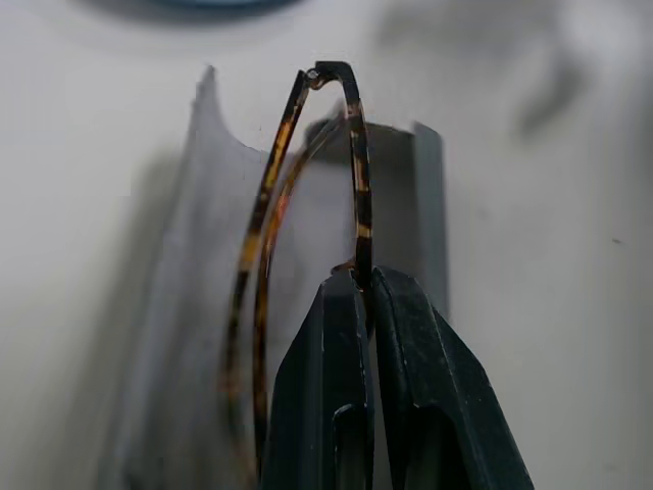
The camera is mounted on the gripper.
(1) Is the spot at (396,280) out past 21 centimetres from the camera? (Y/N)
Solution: N
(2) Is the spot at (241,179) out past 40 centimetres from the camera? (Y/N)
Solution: N
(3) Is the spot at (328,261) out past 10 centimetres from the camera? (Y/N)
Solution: Y
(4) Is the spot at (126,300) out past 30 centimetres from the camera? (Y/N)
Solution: N
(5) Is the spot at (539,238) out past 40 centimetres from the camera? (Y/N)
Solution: N
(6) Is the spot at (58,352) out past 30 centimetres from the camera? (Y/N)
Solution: N
